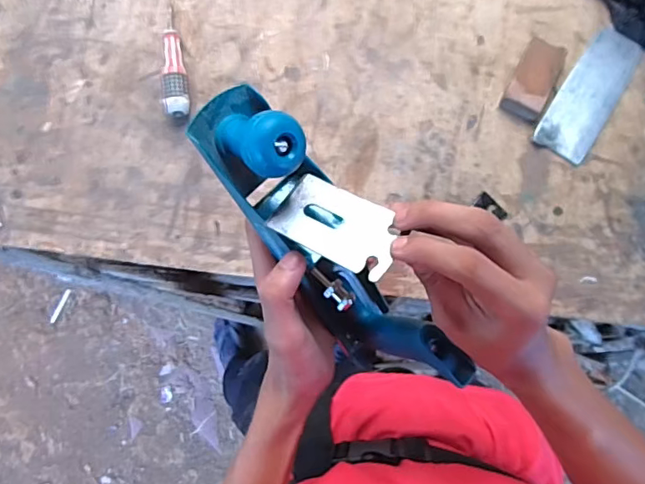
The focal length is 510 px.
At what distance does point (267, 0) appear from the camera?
2.216 ft

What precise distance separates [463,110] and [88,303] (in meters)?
1.368

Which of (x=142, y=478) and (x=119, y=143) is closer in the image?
(x=119, y=143)

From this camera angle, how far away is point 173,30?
0.664 m

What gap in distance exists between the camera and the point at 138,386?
1.538 metres

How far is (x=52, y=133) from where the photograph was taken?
2.143 ft

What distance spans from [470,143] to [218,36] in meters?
0.358

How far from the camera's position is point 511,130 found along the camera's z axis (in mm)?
658

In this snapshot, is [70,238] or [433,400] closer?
[433,400]

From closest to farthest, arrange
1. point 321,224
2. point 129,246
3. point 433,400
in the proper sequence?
point 321,224 < point 433,400 < point 129,246

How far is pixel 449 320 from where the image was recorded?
0.302 metres

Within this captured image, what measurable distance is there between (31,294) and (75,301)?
0.137 metres

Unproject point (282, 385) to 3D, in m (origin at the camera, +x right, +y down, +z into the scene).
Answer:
(-0.027, 0.096, 0.341)

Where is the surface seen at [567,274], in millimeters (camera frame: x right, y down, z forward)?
(306, 41, 630)

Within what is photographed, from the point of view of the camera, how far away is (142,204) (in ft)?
2.111

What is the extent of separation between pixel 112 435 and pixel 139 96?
4.010 feet

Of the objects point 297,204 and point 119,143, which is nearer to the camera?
point 297,204

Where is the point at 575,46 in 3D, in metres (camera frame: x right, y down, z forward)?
(0.337, -0.261, 0.675)

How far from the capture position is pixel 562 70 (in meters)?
0.663

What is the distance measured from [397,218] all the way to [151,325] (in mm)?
1420

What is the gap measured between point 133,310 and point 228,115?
139.7 centimetres

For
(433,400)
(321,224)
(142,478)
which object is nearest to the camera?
(321,224)

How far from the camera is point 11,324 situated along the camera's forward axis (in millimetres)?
1600
